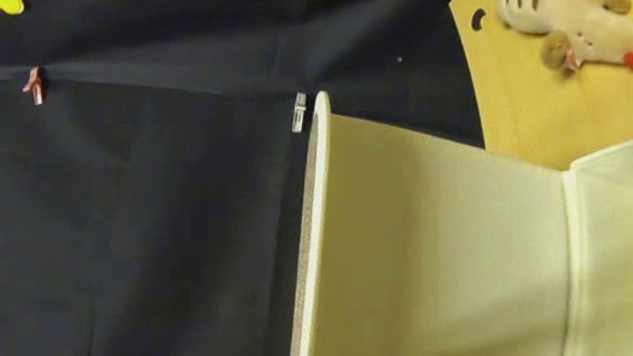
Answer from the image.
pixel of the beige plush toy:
x=570, y=18
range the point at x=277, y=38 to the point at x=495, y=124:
22.0 in.
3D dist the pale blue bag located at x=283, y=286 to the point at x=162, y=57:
Not in the image.
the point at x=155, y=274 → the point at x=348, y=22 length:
30.3 in.
